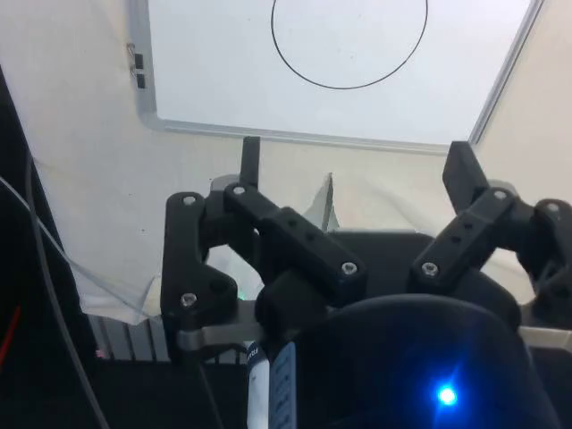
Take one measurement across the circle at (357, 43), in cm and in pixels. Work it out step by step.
True size ~ 14.0 cm
Edges: (276, 43), (416, 43)
Size in the image = 416 - 276 = 140 px
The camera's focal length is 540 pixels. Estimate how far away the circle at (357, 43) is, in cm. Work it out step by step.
Depth = focal length * true size / size in the image = 540 * 14.0 / 140 = 54.0 cm
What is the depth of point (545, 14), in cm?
53.0
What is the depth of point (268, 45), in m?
0.55
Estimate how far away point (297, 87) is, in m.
0.59
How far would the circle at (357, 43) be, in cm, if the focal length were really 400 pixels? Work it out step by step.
Depth = focal length * true size / size in the image = 400 * 14.0 / 140 = 40.0 cm
